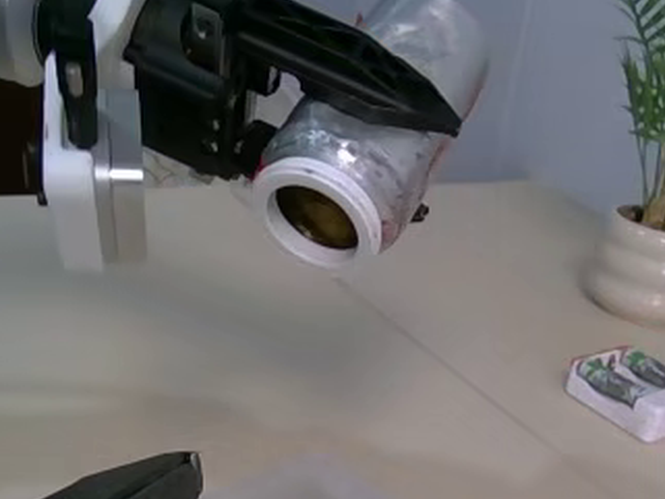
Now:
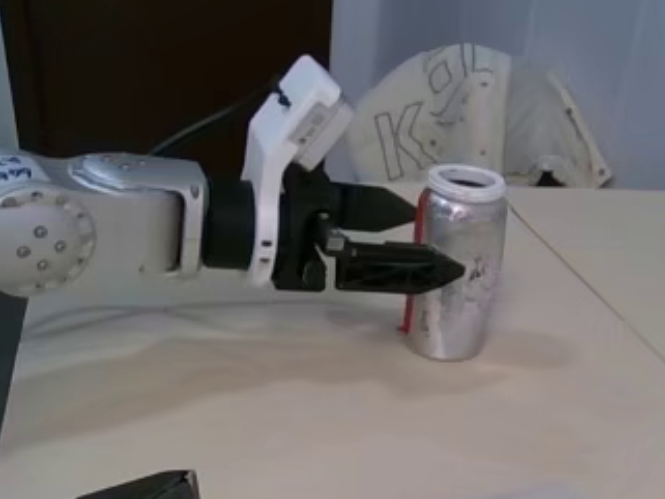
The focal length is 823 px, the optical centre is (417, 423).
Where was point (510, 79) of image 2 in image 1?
hidden
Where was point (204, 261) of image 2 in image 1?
moved
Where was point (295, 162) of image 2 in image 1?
moved
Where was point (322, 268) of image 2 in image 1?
moved
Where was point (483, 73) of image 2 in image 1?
hidden
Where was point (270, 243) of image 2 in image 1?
moved
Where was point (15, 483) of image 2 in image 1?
out of view
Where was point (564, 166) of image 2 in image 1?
hidden
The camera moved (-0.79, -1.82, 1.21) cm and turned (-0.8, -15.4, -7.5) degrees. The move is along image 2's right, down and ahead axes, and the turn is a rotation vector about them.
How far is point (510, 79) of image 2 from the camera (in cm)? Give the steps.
In image 1: hidden, so can't triangulate
Depth by eye: about 138.8 cm
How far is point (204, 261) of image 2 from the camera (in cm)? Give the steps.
In image 1: it moved, so can't triangulate
Depth by eye: about 43.0 cm
